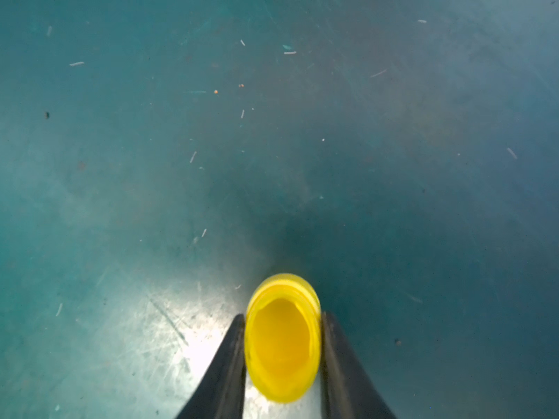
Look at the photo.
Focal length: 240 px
**Question:** How far are the spot at (34, 206) and the spot at (177, 27) from each other in mm?
**Answer:** about 119 mm

**Question:** I'd like the distance from the camera to the yellow paint jar at (282, 348). In mm, please.
**Answer:** about 86 mm

**Question:** In this picture, how far from the camera is the spot at (212, 299) in mm?
**Answer:** about 117 mm

**Question:** Find the depth of the spot at (94, 345). In mm, please.
**Answer:** about 118 mm

**Question:** the depth at the spot at (117, 102) in mm?
**Answer:** about 126 mm

**Question:** I'd like the distance from the camera to the spot at (34, 206). In mm, please.
**Answer:** about 124 mm

